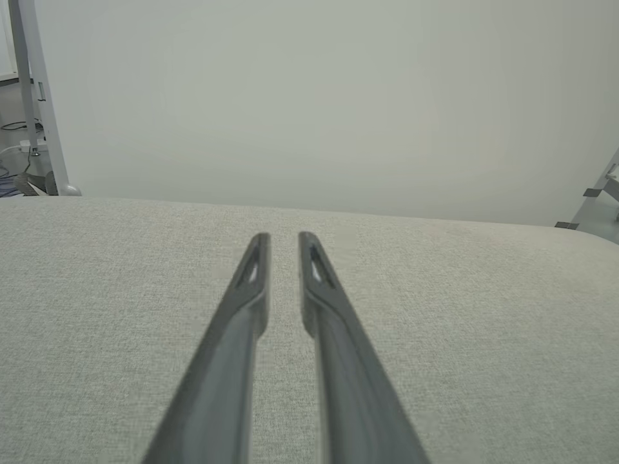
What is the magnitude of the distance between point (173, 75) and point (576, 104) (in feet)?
2.612

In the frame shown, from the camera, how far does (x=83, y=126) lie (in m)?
0.573

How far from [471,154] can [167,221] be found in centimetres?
62.9

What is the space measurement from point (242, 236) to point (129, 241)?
0.125m

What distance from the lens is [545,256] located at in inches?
18.48

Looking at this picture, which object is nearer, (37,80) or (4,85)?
(37,80)

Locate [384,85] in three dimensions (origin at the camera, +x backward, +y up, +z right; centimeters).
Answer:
(-60.2, 27.8, 14.1)

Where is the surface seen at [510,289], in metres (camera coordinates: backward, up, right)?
(-0.375, -0.063, 0.223)

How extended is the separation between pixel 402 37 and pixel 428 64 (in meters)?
0.070

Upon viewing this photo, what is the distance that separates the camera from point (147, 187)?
0.659 meters

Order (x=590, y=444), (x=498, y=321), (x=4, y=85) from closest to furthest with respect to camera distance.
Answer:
(x=590, y=444), (x=498, y=321), (x=4, y=85)

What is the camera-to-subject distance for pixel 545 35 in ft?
1.916

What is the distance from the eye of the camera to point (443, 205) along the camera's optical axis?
76.0cm

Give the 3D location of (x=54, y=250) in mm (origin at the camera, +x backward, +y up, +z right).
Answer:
(-290, -19, -259)

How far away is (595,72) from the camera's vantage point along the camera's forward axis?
63.0 centimetres

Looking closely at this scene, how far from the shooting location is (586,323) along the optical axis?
349mm

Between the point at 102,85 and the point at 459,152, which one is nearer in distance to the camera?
the point at 102,85

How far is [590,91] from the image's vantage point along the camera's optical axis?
0.650 m

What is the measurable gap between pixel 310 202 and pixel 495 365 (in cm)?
50.1

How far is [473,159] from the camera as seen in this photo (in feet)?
2.310

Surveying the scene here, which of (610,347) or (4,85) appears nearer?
(610,347)

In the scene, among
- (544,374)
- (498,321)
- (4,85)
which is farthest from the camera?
(4,85)

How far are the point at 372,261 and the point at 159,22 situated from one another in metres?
0.532
